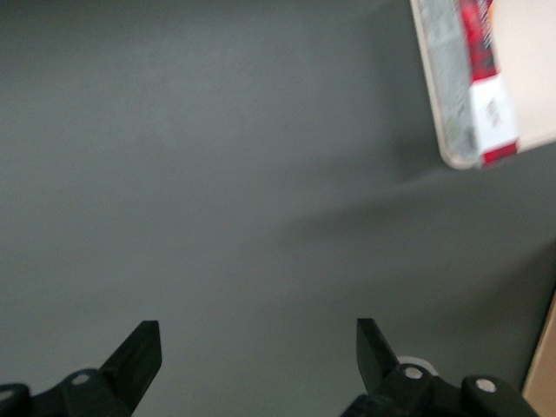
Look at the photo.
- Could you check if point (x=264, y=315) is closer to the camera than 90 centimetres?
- yes
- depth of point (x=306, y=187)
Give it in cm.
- In this image, the depth of point (x=306, y=187) is roughly 47.7 centimetres.
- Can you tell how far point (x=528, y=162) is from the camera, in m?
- Along the camera's viewing axis, point (x=528, y=162) is 0.466 metres out.
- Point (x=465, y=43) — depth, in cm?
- Looking through the camera, point (x=465, y=43) is about 34.1 centimetres away.
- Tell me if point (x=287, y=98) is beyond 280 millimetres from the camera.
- yes
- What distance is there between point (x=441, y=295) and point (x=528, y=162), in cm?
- Going straight from point (x=441, y=295) to point (x=528, y=162) covers 22.6 centimetres.
